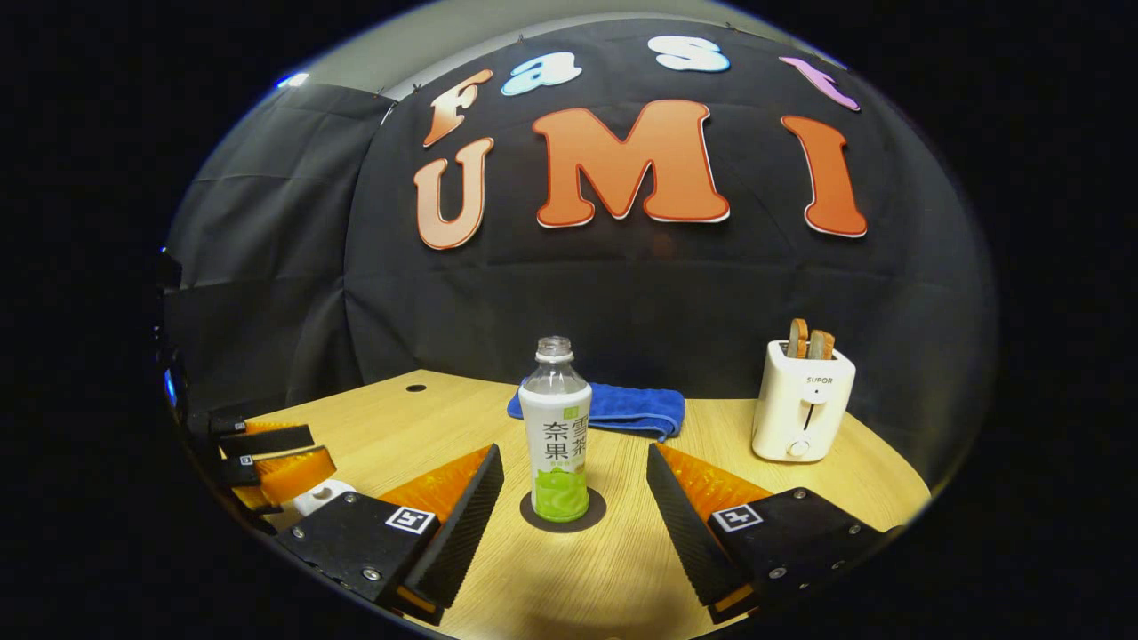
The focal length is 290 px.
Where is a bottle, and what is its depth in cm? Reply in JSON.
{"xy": [555, 394], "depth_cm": 20.0}
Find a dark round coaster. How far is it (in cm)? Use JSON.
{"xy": [558, 527], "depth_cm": 21.8}
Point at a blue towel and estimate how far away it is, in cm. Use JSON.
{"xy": [629, 410], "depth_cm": 43.3}
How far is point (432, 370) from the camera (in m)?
0.74
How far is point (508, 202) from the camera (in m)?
0.56
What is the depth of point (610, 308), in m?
0.53
